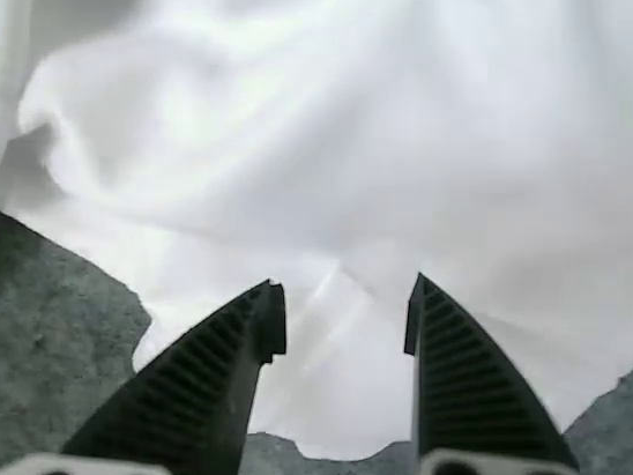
Give the depth of the surface at 64,406 relative to the camera.
A: 18.0 centimetres
B: 11.8 centimetres
C: 27.5 centimetres
D: 42.1 centimetres
A
How far is the surface at 211,291 from where the picture was taken?
A: 4.5 centimetres
B: 16.0 centimetres
C: 8.5 centimetres
D: 2.4 centimetres
B
The surface at 491,357 — depth?
A: 5.8 centimetres
B: 10.0 centimetres
C: 17.5 centimetres
D: 3.3 centimetres
B
Please report the distance between the lens and the surface at 498,53.
A: 24.5 centimetres
B: 13.5 centimetres
B
If you measured straight from the surface at 544,274 to the surface at 135,99 with a ruler, what would you get?
A: 26.5 centimetres
B: 12.6 centimetres
C: 55.6 centimetres
B
Find the real distance, not the image one, between the surface at 498,53 and the surface at 64,406.
A: 17.6 centimetres
B: 2.9 centimetres
C: 5.2 centimetres
D: 9.6 centimetres
A
